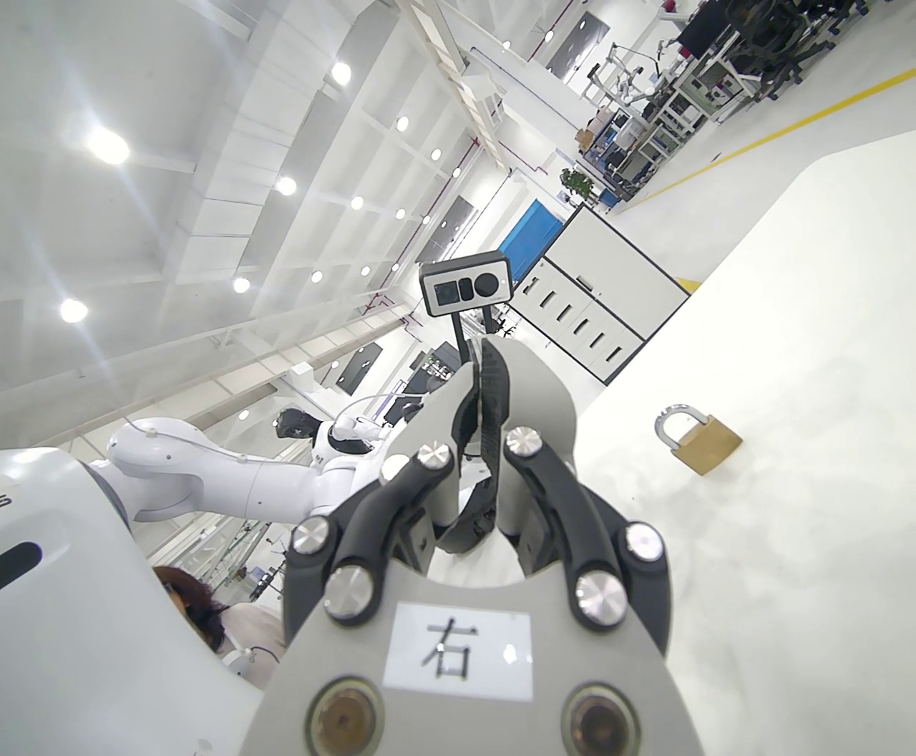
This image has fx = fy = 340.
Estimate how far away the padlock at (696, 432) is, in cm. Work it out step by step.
Actual size ≈ 4.2 cm
Endpoints: (677, 458), (710, 415)
Size in the image = √((710 - 677)² + (458 - 415)²) = 54 px
Depth = focal length × actual size / size in the image = 340 × 4.2 / 54 = 26.4 cm
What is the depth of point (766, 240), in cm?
40.6
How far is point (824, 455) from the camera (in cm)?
19.9
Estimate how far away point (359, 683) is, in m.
0.05
